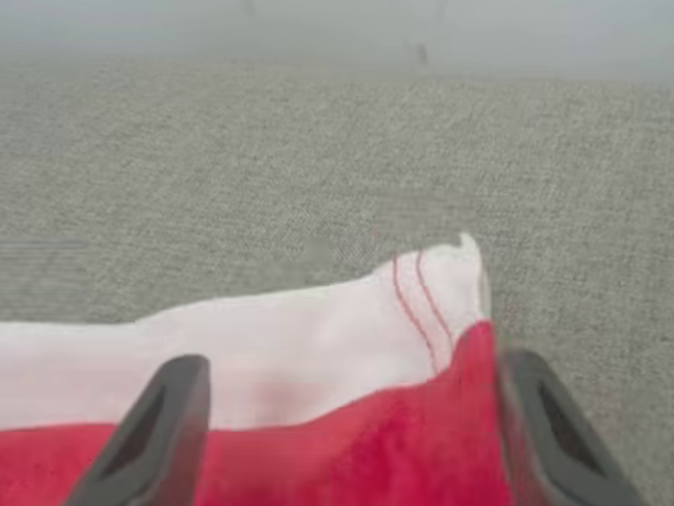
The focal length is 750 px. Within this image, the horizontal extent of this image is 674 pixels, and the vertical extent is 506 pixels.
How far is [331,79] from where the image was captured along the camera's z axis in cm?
25.0

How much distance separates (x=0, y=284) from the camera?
0.685ft

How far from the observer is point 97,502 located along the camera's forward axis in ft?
0.265

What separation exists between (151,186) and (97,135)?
41mm

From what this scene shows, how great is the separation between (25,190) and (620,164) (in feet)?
0.578

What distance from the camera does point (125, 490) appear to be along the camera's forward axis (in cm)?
8.3

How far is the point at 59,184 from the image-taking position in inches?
9.45

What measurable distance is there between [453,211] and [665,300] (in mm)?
58

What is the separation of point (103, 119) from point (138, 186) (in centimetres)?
4.6

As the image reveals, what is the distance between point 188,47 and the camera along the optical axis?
43.3 cm

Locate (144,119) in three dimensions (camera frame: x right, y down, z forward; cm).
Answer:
(-6.2, -4.3, 25.7)

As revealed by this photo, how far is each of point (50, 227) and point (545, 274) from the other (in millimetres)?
142

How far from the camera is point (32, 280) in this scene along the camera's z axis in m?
0.207

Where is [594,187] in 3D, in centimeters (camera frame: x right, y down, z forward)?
(6.4, -1.6, 18.5)

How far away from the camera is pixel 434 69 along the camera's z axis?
1.265 ft

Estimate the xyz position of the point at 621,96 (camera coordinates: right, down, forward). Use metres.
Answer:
(0.080, -0.043, 0.211)

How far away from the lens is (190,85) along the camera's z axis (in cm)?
26.8
